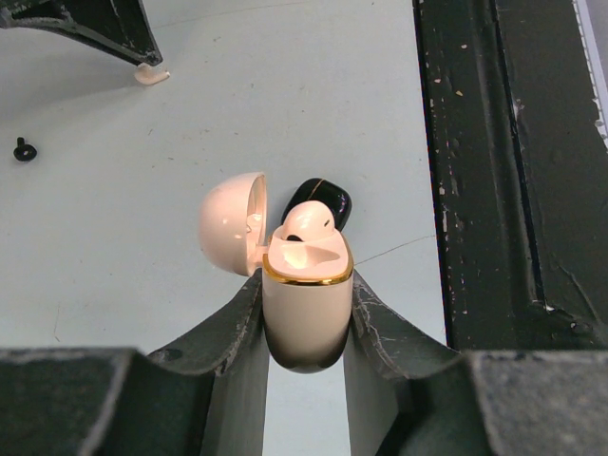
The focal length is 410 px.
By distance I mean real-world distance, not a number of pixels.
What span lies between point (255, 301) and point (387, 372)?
0.057 meters

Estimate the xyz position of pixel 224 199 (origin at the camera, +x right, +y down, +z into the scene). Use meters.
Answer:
(-0.018, -0.006, 0.093)

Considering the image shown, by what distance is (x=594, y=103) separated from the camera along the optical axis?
0.294m

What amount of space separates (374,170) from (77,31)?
25.2cm

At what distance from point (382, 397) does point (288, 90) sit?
333mm

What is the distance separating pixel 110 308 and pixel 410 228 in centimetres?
24.7

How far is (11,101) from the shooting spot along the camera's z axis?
0.424m

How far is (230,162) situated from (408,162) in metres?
0.148

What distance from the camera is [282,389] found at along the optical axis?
28.9 cm

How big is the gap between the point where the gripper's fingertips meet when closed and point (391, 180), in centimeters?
18.8

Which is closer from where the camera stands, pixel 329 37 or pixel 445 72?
pixel 445 72

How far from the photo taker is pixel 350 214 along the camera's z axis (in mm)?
315

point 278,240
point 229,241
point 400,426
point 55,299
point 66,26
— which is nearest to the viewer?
point 400,426

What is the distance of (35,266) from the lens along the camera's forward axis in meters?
0.361

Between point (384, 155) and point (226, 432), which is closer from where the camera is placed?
point (226, 432)

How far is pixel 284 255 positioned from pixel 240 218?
0.064 feet

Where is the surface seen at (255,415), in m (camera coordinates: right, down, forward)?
(-0.012, 0.046, 0.100)

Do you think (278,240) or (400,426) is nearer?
(400,426)

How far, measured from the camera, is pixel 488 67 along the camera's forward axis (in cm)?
32.2

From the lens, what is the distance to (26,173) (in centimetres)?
39.3

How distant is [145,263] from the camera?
13.35 inches

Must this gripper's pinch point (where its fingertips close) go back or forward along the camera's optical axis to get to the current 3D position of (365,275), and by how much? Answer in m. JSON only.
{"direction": "forward", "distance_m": 0.150}

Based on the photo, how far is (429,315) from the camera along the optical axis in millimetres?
282

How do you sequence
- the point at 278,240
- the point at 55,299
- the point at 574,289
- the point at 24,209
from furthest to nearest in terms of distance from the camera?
the point at 24,209, the point at 55,299, the point at 574,289, the point at 278,240

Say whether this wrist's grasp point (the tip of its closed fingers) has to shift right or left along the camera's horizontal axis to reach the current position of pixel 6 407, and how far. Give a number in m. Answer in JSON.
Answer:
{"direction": "left", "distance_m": 0.025}

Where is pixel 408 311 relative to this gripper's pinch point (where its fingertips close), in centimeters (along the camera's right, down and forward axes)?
(7.1, 3.9, 13.7)

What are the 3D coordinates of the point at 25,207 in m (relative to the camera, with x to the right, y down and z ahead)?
(-0.258, -0.019, 0.382)
